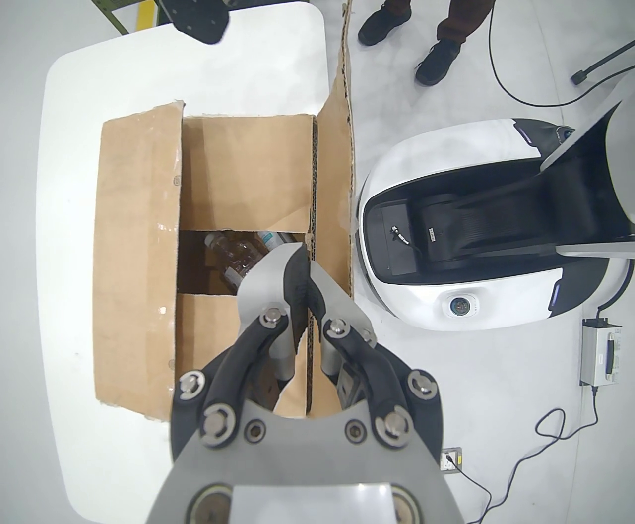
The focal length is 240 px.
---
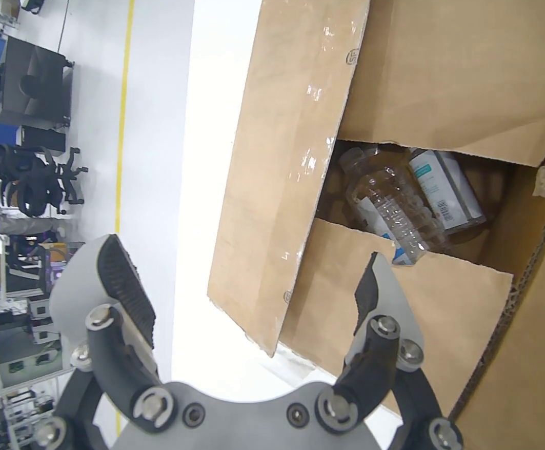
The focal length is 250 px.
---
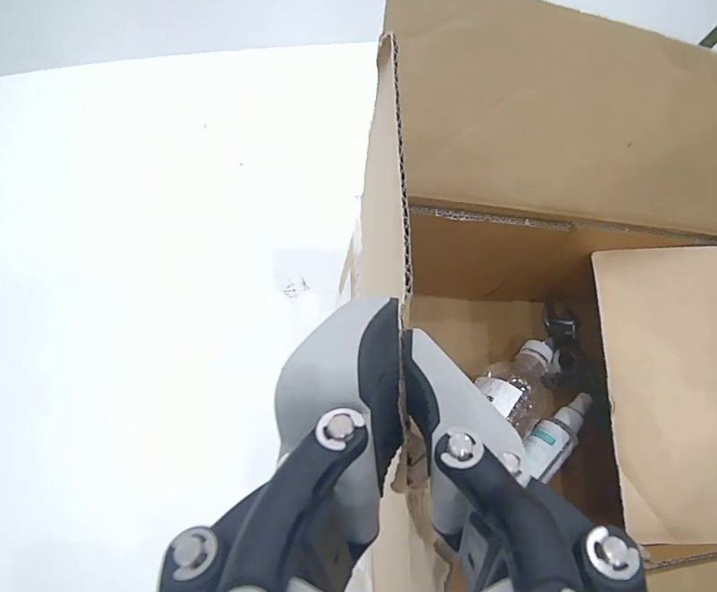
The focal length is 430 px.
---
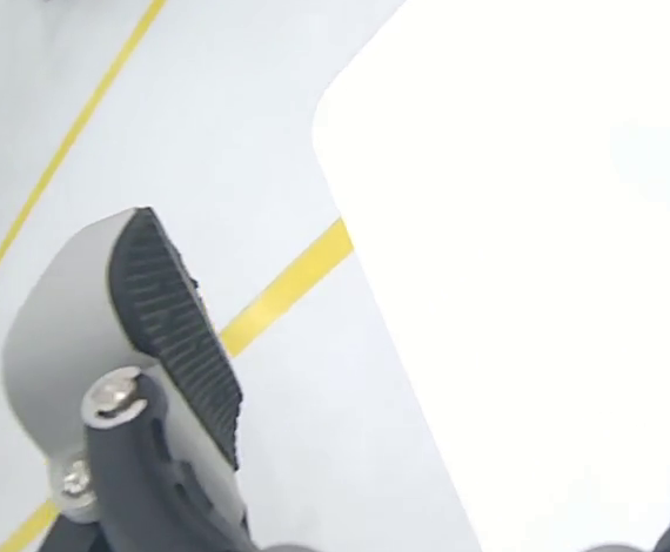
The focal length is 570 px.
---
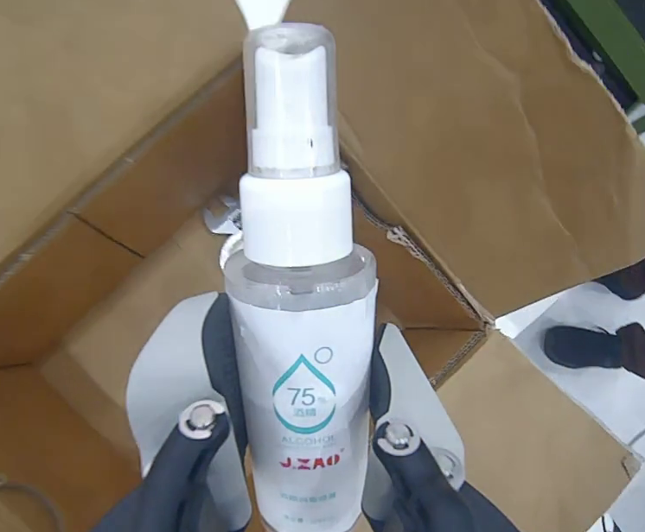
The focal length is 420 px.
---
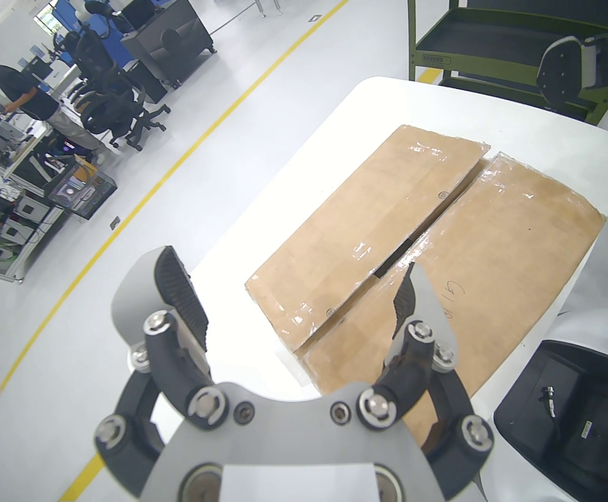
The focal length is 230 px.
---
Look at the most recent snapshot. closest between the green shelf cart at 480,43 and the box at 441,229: box
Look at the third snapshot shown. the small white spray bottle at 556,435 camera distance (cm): 31
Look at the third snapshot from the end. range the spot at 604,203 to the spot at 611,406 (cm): 13
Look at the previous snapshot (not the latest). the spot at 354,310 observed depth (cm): 11
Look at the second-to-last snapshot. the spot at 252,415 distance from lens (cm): 11
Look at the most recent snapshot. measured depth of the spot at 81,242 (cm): 206
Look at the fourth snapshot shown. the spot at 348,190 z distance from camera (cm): 54
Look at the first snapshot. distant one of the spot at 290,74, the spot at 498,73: spot at 498,73
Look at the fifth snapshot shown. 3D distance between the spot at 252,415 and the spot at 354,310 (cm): 4
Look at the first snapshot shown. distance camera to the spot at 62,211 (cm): 42
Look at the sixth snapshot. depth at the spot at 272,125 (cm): 173
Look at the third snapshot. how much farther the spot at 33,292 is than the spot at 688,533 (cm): 14
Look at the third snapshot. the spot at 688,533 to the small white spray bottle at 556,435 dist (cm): 10
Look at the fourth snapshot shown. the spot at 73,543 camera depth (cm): 9
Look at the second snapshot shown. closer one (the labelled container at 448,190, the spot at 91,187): labelled container at 448,190
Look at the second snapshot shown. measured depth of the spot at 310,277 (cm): 21
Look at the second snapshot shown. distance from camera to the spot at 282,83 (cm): 21
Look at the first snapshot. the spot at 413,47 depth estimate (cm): 100
